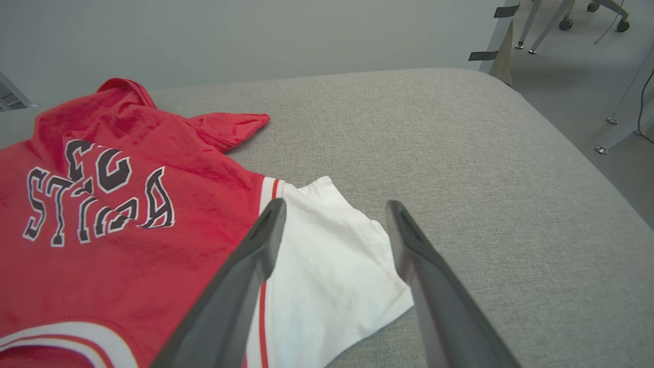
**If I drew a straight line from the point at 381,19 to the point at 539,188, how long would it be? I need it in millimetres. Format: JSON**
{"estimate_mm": 458}

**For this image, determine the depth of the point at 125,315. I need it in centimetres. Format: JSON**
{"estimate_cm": 17.0}

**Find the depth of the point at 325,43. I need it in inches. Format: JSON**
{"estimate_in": 21.6}

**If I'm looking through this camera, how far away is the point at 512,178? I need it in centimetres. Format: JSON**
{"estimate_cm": 23.9}

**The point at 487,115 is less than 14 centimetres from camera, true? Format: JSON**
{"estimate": false}

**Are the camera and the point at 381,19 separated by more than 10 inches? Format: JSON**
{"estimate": true}

